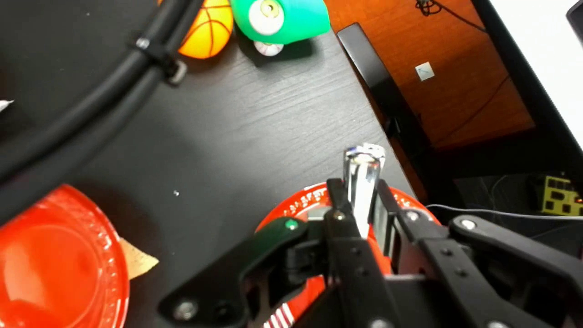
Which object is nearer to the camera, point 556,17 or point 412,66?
point 556,17

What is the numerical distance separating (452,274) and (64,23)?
36.7 cm

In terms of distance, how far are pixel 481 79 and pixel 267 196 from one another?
1.149 meters

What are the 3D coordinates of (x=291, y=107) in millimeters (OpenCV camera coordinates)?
(-2, -54, 314)

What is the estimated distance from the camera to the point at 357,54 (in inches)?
42.82

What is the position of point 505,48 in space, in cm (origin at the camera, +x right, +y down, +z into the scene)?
(29.1, -16.1, 46.1)

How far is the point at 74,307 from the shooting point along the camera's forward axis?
0.924ft

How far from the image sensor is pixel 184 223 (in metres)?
0.296

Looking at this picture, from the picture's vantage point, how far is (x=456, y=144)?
822 millimetres

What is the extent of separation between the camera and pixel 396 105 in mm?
1063

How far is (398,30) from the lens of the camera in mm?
1177

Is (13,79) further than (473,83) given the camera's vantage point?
No

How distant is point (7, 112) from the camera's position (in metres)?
0.295

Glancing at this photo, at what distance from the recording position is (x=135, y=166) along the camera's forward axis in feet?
0.979

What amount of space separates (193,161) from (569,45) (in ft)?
1.617

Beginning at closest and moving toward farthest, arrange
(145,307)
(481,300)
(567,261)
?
(481,300)
(567,261)
(145,307)

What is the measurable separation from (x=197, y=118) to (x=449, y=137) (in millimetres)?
1036
